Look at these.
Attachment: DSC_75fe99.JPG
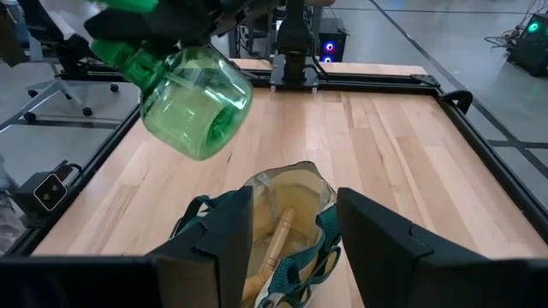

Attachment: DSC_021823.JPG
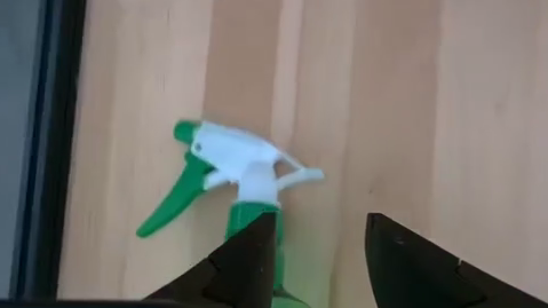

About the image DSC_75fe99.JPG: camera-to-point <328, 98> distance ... 0.69 metres
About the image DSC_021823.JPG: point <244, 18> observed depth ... 0.24 metres
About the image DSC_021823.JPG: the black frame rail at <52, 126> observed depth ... 0.26 metres
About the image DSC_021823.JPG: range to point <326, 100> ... 0.23 metres
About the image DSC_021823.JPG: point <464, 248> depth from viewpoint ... 0.20 metres
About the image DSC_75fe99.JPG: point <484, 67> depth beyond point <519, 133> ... 0.89 metres
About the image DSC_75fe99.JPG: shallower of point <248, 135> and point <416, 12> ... point <248, 135>
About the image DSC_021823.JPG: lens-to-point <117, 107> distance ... 0.26 metres
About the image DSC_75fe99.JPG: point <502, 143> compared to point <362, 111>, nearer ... point <362, 111>
